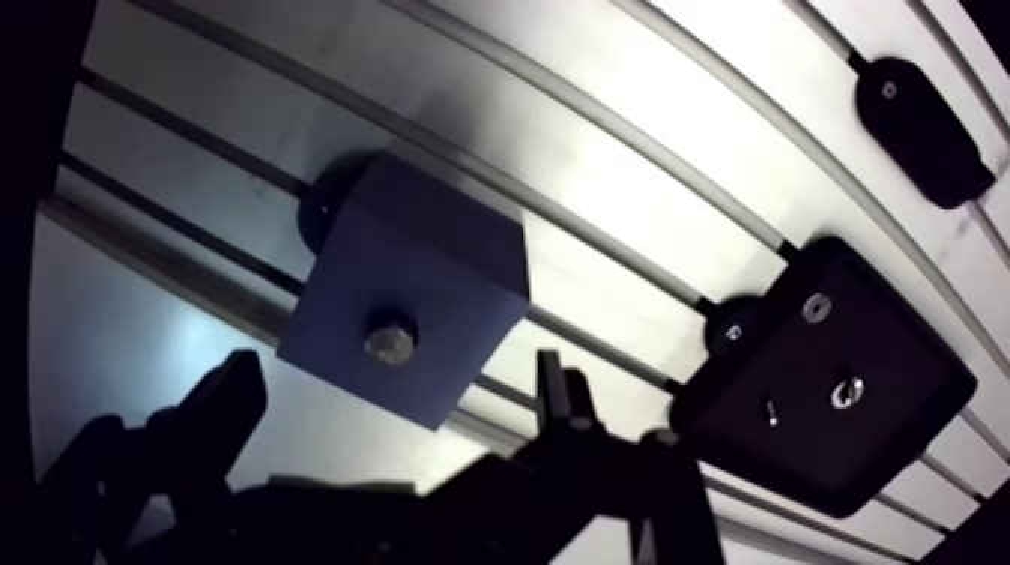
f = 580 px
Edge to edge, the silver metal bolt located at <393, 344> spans 16 mm.
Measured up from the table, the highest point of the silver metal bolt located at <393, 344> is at 81 mm.
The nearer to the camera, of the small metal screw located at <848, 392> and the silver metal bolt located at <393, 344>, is the silver metal bolt.
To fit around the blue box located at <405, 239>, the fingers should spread 73 mm.
